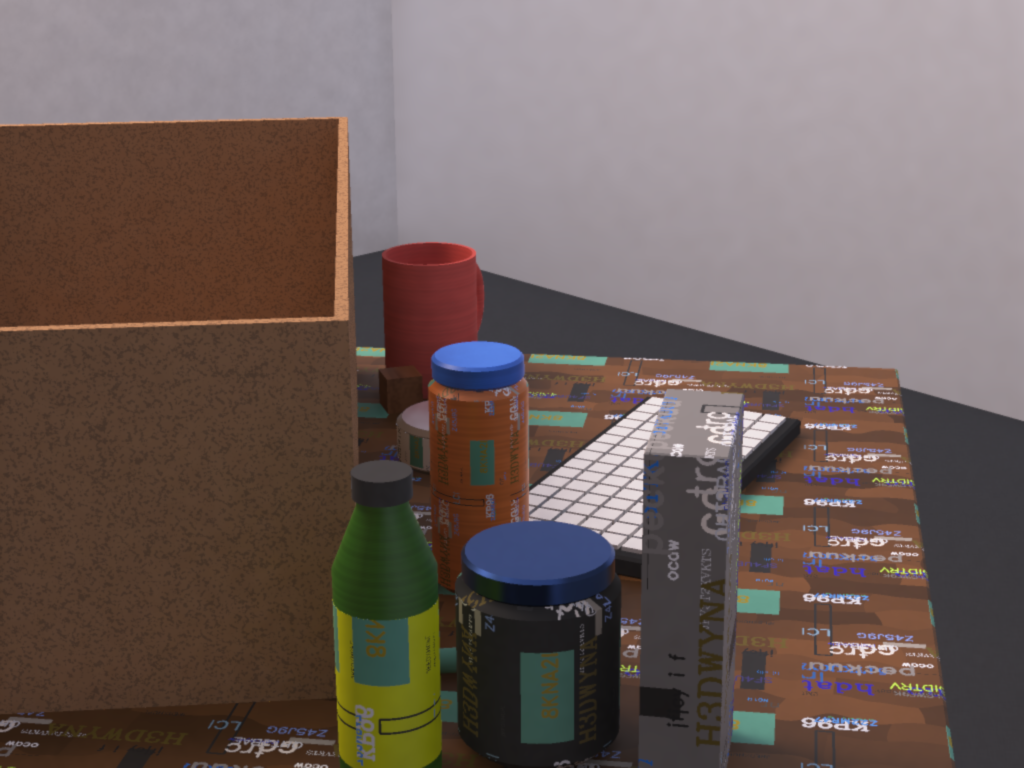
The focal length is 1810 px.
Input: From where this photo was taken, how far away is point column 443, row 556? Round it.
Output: Somewhere near 1.1 metres.
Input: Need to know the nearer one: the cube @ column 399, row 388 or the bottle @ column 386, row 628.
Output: The bottle is the nearer one.
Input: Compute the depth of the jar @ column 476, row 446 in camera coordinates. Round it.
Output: It's about 1.1 metres away.
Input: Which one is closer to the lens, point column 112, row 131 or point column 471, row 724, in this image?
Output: Should be point column 471, row 724.
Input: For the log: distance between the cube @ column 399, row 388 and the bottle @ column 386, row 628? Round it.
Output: Somewhere around 0.6 metres.
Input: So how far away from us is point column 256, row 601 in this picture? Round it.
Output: Its depth is about 1.0 metres.
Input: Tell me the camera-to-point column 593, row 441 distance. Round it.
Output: I'd estimate 1.4 metres.
